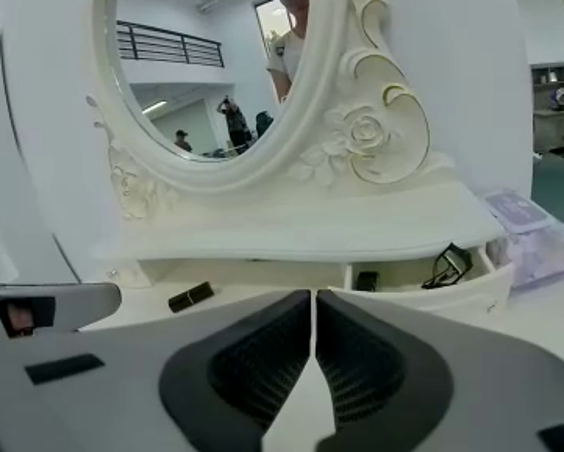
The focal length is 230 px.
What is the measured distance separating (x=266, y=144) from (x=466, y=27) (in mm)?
333

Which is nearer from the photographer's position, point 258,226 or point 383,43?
point 383,43

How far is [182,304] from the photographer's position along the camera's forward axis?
37.6 cm

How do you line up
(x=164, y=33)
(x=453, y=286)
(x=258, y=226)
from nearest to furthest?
(x=453, y=286)
(x=258, y=226)
(x=164, y=33)

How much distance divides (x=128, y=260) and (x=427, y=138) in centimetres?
51.8

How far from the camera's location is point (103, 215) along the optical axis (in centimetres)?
60.3

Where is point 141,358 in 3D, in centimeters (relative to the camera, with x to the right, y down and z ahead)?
(-4.1, 3.9, 6.3)

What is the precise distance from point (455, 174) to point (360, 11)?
25.1 cm

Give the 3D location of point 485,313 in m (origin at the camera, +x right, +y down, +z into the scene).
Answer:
(0.178, 0.090, 0.169)

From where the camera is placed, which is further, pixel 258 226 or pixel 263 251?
pixel 258 226

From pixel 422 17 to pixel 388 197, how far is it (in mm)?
255

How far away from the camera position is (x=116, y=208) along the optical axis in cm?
56.0

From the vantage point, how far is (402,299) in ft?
0.605

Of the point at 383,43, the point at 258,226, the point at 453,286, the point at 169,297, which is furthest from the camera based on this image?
the point at 169,297

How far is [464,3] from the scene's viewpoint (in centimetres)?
16.6

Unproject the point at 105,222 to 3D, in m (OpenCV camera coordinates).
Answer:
(-0.507, 0.010, 0.619)

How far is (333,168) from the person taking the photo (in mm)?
325

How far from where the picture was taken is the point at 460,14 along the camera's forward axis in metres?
0.176

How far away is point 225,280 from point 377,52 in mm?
421

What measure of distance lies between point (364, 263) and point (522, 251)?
17.2 cm

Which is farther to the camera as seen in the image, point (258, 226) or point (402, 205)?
point (258, 226)

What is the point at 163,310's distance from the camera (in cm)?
39.0

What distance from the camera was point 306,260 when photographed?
0.265 m
